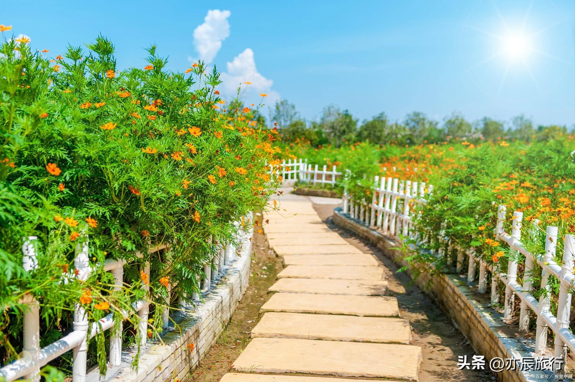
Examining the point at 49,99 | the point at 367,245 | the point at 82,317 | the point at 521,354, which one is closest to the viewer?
the point at 82,317

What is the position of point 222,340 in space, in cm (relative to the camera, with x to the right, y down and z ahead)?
(-55, 125, 404)

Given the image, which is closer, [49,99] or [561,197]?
[49,99]

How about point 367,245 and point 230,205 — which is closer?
point 230,205

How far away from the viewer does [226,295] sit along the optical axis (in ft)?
13.8

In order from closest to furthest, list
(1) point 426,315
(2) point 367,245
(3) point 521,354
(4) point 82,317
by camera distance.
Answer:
(4) point 82,317
(3) point 521,354
(1) point 426,315
(2) point 367,245

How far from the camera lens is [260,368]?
134 inches

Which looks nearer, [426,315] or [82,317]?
[82,317]

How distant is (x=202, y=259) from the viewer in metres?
3.27

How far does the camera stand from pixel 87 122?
2678 millimetres

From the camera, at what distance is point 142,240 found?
9.04ft

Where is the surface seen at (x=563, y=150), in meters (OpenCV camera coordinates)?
(4.03, -0.59, 7.04)

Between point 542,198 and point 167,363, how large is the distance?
3.88m

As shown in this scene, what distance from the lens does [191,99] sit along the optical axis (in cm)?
327

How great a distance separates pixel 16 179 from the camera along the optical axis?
194 cm

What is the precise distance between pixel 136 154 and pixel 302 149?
18.5 m

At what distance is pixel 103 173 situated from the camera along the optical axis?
7.75 feet

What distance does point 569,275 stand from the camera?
2896 mm

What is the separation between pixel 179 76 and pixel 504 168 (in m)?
3.94

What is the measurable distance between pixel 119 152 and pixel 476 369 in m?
3.07

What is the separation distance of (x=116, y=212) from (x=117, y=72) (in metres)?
1.41

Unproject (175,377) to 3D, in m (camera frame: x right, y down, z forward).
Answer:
(-0.69, 1.15, 2.98)

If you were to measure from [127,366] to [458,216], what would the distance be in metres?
3.32
